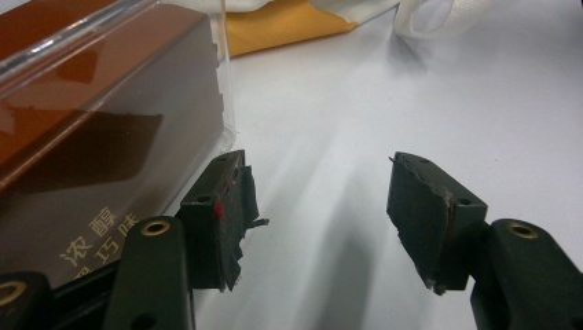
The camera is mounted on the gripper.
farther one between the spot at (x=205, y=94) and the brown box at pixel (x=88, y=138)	spot at (x=205, y=94)
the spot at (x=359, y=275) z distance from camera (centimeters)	11.1
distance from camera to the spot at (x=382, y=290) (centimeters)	10.9
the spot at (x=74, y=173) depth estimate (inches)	2.6
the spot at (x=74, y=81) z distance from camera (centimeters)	6.7
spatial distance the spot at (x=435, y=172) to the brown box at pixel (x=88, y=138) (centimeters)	8.7
